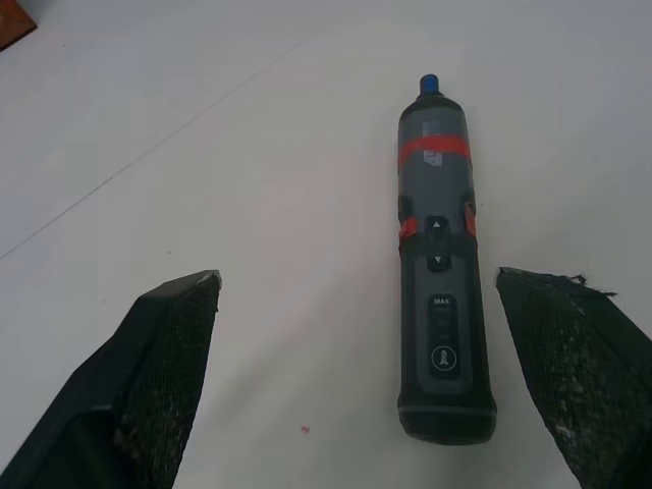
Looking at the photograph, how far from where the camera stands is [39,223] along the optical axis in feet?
0.894

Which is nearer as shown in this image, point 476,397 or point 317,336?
point 476,397

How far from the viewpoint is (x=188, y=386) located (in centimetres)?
7.9

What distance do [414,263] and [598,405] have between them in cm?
9.3

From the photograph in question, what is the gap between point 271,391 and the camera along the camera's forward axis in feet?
0.532

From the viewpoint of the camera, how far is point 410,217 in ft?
0.546

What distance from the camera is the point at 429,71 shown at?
23.5cm

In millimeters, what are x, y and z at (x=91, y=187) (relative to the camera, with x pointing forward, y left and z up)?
(275, 161, 40)

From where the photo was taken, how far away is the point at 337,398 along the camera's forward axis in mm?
157

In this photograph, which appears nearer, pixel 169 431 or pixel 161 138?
pixel 169 431

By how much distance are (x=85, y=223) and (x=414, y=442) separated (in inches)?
9.30

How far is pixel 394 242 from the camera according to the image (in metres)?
0.189

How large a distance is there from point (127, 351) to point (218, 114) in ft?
0.786

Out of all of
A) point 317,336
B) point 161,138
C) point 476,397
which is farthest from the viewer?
point 161,138

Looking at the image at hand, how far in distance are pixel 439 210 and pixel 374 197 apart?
47 millimetres

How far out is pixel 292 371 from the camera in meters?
0.166

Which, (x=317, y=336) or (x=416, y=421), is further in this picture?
(x=317, y=336)

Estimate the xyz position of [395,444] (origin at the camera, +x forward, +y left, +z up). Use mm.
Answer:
(148, -26, -74)

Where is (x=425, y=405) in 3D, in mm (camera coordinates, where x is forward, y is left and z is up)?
(133, -33, -53)

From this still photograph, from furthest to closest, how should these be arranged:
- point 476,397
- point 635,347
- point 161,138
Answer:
point 161,138
point 476,397
point 635,347

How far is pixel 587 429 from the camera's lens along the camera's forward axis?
69 millimetres

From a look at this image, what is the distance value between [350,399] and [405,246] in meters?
0.064
